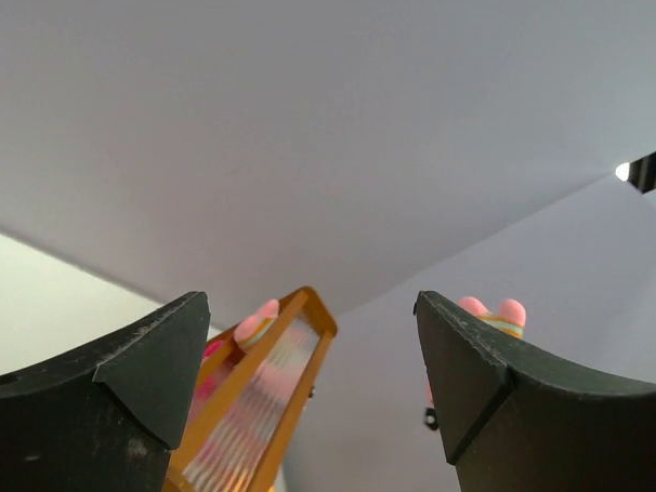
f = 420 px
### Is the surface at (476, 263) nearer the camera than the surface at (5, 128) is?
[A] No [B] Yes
A

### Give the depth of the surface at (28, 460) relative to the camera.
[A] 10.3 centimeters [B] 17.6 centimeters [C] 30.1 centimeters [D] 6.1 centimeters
D

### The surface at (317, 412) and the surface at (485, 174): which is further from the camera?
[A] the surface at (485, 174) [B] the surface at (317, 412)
B

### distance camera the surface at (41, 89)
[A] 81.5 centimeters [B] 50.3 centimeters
B

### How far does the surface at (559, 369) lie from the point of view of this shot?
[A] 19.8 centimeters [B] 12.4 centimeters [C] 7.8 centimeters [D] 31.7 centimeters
C

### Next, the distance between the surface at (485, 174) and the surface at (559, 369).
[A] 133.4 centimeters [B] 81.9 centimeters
B

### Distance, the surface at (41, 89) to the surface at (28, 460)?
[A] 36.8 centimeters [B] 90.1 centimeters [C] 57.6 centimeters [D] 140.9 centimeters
C

